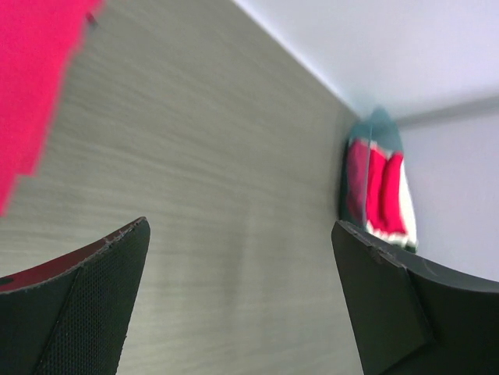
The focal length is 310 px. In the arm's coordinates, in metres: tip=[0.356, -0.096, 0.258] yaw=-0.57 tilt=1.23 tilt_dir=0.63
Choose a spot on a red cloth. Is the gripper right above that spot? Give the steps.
Red cloth: at (40, 30)
Going straight down, the gripper lands at: (72, 238)
Offset right in the picture ≈ -0.056 m
Offset up in the picture ≈ 0.198 m
Picture right, in the arm's axes = (cos(yaw), sin(yaw)) = (cos(-0.57), sin(-0.57)) = (0.842, -0.540)
Picture up, in the arm's axes = (-sin(yaw), cos(yaw)) = (0.540, 0.842)
Move = offset right * picture right + offset up * picture up = -0.056 * (0.842, -0.540) + 0.198 * (0.540, 0.842) = (0.060, 0.197) m
Target = tip + move = (0.356, -0.096) + (0.060, 0.197) = (0.416, 0.101) m
Length of the move = sqrt(0.060^2 + 0.197^2) = 0.206 m
Lined up (within 0.02 m)? 0.206 >= 0.02, so no
